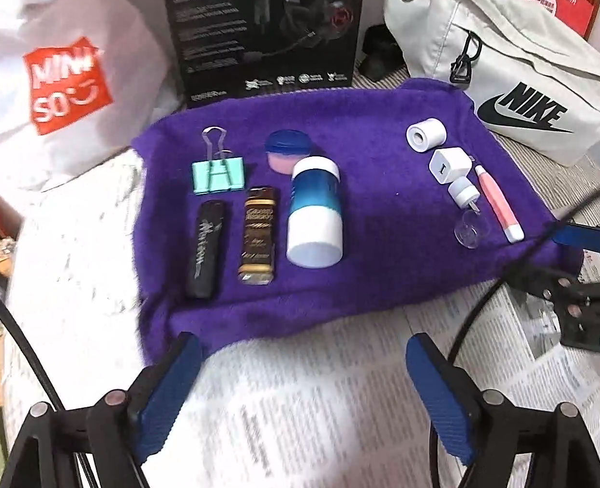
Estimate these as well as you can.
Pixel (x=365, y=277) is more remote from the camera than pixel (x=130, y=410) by 13.9 cm.
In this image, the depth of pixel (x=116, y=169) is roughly 27.0 cm.
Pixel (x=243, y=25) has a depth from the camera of 24.6 cm.
